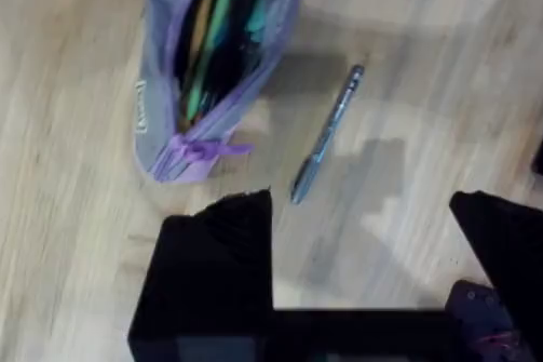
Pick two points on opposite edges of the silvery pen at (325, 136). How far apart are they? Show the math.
True span ~ 14.4 cm
Edge pixels: (293, 202), (361, 66)
Span in pixels = sqrt((361 - 293)**2 + (202 - 66)**2) = 152 px
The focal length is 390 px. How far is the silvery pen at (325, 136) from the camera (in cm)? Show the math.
Depth = focal length * true span / span in pixels = 390 * 14.4 / 152 = 36.9 cm
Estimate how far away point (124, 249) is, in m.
0.388
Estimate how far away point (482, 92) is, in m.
0.386
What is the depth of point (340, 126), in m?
0.383
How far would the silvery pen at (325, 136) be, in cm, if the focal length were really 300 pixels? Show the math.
Depth = focal length * true span / span in pixels = 300 * 14.4 / 152 = 28.4 cm
